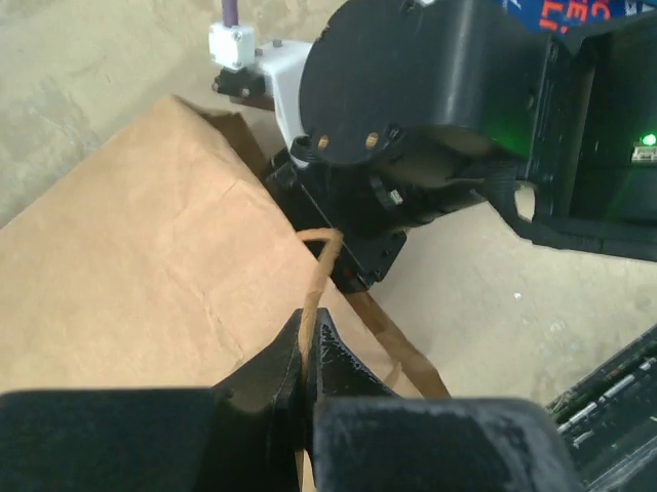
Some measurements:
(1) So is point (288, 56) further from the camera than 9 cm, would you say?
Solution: yes
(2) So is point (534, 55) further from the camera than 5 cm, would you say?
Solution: yes
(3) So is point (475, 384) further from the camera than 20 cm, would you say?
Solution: yes
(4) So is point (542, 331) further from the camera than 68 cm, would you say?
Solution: no
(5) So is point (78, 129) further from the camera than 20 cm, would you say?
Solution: yes
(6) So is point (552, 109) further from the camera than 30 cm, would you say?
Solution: no
